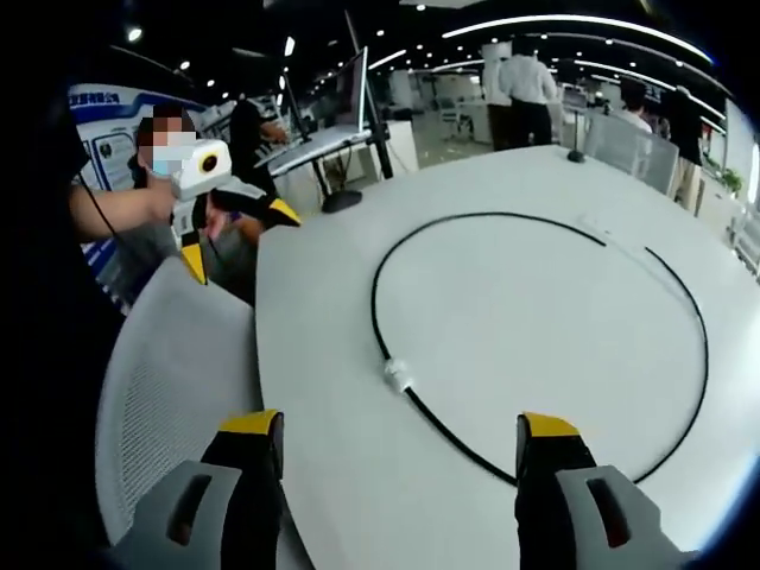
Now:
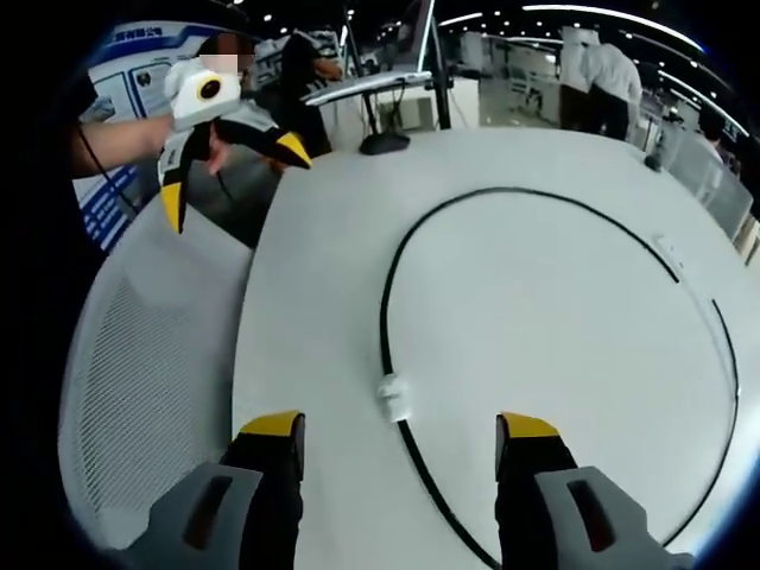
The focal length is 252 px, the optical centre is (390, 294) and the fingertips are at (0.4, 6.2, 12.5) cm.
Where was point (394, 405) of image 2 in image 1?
[398, 379]
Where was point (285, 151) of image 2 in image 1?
[278, 214]
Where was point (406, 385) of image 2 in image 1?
[404, 362]
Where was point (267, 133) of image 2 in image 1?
[259, 200]
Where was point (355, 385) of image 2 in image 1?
[365, 374]
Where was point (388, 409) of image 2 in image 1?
[395, 383]
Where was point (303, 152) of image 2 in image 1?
[293, 214]
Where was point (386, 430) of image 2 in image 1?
[397, 399]
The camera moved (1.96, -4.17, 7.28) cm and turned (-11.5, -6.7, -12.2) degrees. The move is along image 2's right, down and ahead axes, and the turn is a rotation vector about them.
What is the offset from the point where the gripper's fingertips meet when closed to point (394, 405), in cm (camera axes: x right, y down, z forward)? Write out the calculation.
Match in image 1: (398, 379)
Lens distortion: small
With the camera's turn undone = (398, 379) rotated by (11.5, 6.7, 12.2) degrees = (414, 329)
Parallax in y = 329 - 405 = -76 px
Pixels from centre = 329 - 294 = 35 px
Depth = (focal length * move down - pixels from centre * move ahead) / parallax = (252 * (-4.17) - 35 * 7.28) / (-76) = (-1050.84 - 254.8) / (-76) = -1305.64 / (-76) = 17.2 cm
Right of the camera ≈ 0.3 cm
Down from the camera ≈ 8.1 cm
Offset = (right, down, depth) - fingertips = (0.3, 8.1, 17.2) - (0.4, 6.2, 12.5) = (-0.1, 1.9, 4.7) cm
Would the fingertips close on that exact spot? no
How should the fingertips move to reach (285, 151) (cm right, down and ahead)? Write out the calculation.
Match in image 1: (278, 214)
Lens distortion: too large to triangulate
Depth by eye ≈ 20.6 cm
Right of the camera ≈ -10.5 cm
Down from the camera ≈ -14.3 cm
Offset = (right, down, depth) - fingertips = (-10.5, -14.3, 20.6) - (0.4, 6.2, 12.5) = (-10.9, -20.5, 8.1) cm
Would the fingertips close on that exact spot? no
